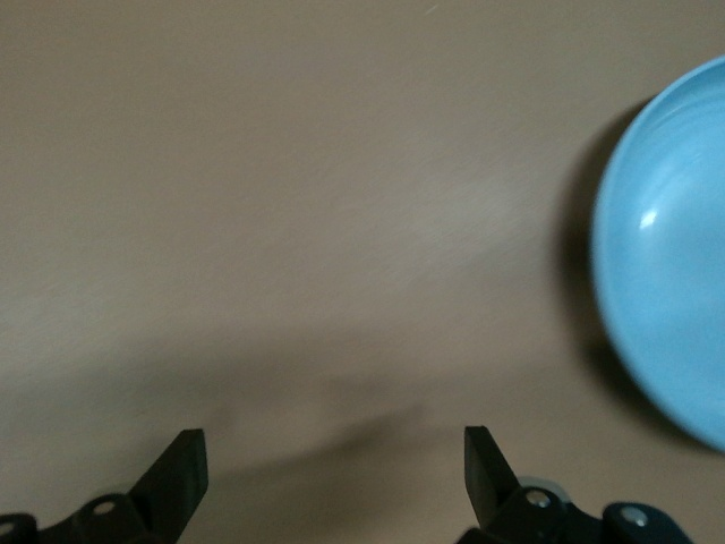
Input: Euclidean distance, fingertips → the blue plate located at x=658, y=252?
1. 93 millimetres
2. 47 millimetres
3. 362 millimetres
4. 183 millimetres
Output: 4
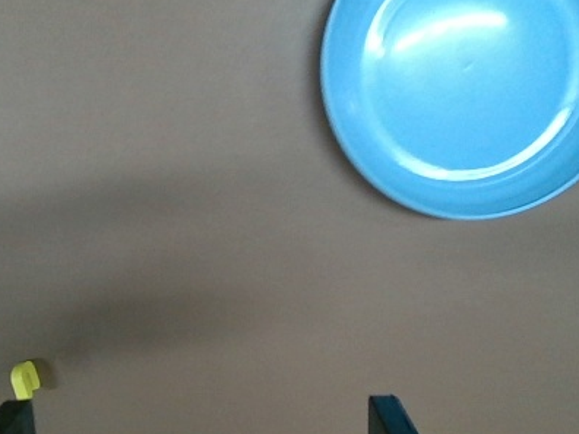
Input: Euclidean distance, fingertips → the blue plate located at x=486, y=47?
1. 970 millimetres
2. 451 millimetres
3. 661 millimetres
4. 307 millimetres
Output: 4
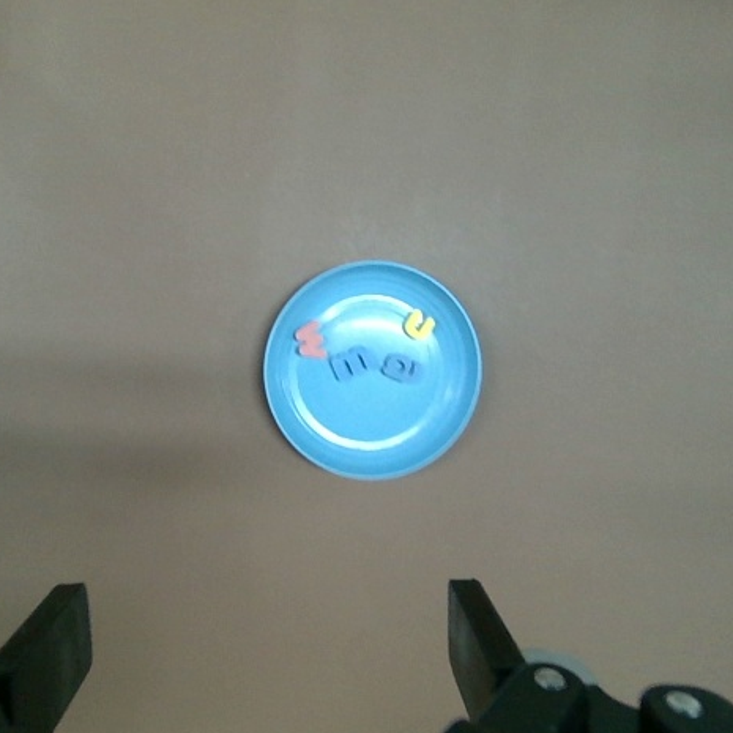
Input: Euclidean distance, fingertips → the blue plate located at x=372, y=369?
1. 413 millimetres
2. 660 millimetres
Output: 1
